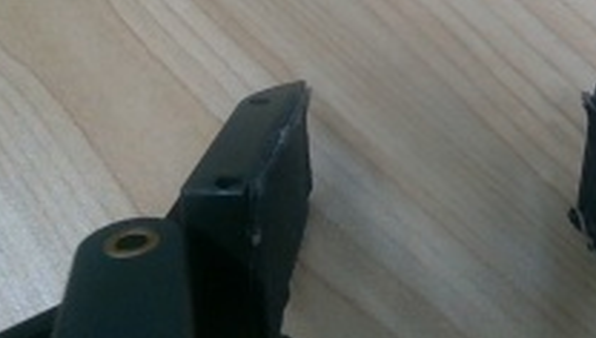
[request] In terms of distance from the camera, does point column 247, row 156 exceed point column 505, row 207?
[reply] no
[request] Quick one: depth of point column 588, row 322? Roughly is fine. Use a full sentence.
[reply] Point column 588, row 322 sits 0.10 meters from the camera.
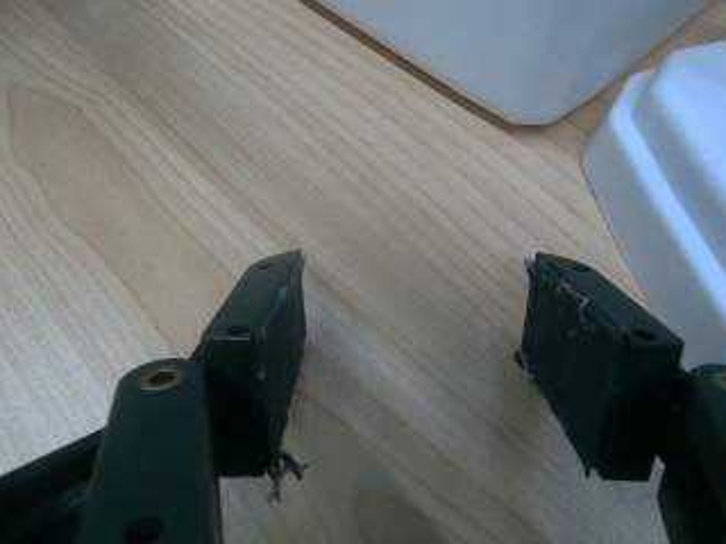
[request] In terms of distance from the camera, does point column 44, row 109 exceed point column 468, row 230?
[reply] yes
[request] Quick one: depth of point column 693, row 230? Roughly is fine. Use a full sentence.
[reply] Point column 693, row 230 sits 0.10 meters from the camera.
